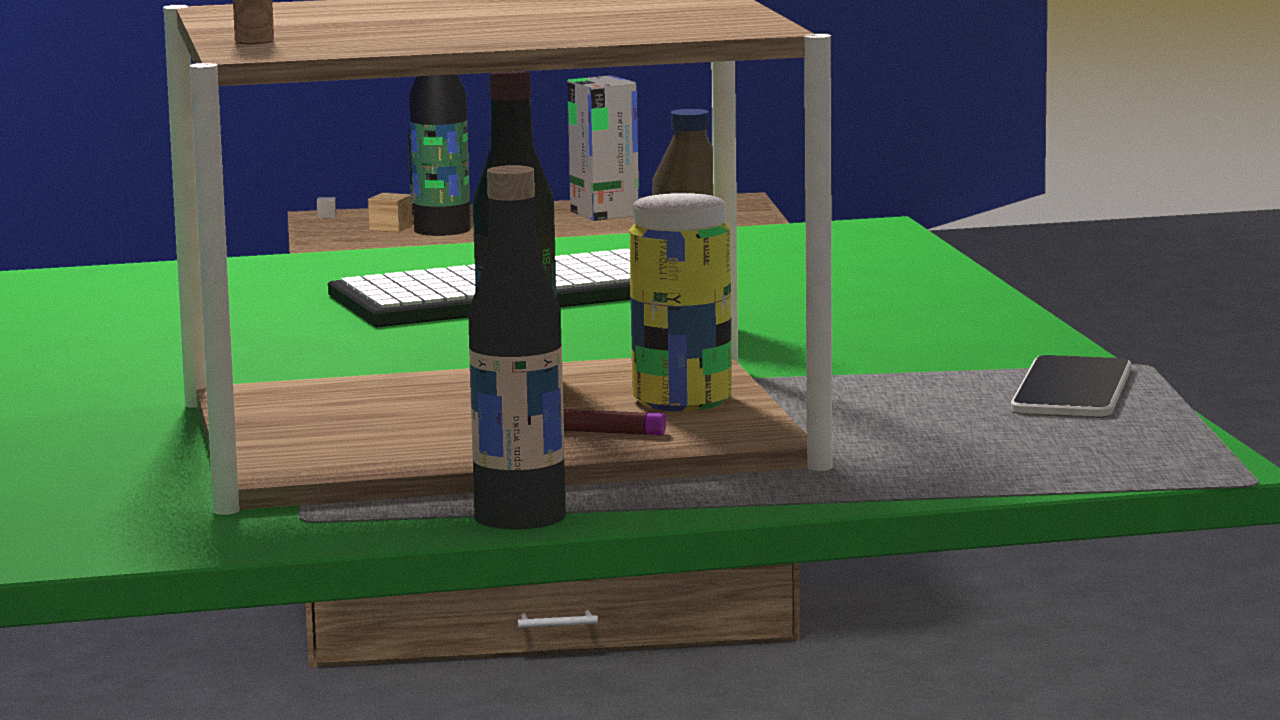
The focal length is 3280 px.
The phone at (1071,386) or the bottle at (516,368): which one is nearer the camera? The bottle is nearer the lens.
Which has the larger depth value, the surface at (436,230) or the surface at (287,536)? That's the surface at (436,230).
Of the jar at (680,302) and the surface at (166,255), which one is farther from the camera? the surface at (166,255)
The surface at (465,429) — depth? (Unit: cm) Roughly 231cm from the viewpoint.
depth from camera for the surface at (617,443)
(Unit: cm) It's about 227cm away.
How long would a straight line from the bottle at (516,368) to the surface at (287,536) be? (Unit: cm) 19cm or so.
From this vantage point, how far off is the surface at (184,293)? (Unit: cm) About 242cm.
